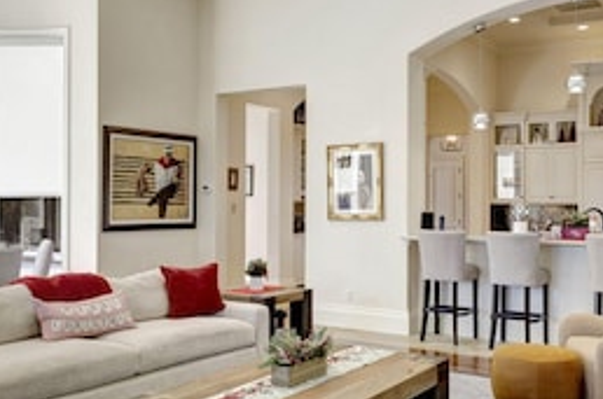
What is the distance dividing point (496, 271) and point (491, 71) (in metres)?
4.81

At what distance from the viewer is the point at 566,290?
238 inches

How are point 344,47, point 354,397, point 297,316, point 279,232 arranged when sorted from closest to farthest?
point 354,397 → point 297,316 → point 344,47 → point 279,232

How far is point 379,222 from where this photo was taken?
7.02 m

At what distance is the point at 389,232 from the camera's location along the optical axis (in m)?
6.95

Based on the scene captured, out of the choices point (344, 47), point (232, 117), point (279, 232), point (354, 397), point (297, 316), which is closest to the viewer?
point (354, 397)

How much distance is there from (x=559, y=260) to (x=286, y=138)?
494 centimetres

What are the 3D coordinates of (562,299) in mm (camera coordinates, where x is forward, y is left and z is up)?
(6063, -2246, -861)

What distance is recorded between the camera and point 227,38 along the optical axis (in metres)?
8.08

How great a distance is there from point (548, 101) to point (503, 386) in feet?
21.0

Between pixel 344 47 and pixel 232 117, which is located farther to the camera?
pixel 232 117

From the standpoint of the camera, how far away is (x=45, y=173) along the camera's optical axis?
7.47m

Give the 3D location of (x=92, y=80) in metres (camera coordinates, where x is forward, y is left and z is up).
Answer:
(7.12, 2.06, 1.18)

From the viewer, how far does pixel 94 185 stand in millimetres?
7122

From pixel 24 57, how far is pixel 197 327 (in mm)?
4191

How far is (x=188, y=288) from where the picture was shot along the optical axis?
520cm

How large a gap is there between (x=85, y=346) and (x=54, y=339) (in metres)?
0.25

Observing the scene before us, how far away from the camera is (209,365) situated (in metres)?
4.73

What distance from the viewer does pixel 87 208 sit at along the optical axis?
7160 millimetres

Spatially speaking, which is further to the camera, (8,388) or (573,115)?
(573,115)

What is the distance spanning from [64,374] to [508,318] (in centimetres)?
376

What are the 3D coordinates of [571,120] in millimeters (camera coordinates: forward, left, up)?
(9457, -3644, 1074)
